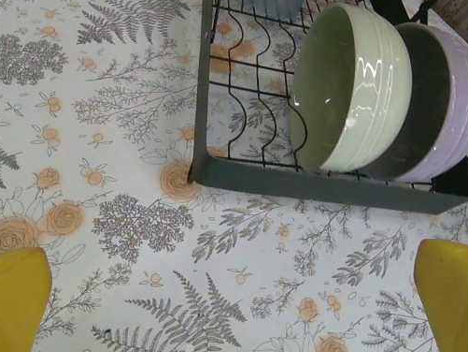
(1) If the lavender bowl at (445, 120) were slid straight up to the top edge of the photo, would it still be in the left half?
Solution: no
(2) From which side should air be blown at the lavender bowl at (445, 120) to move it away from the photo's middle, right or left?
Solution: left
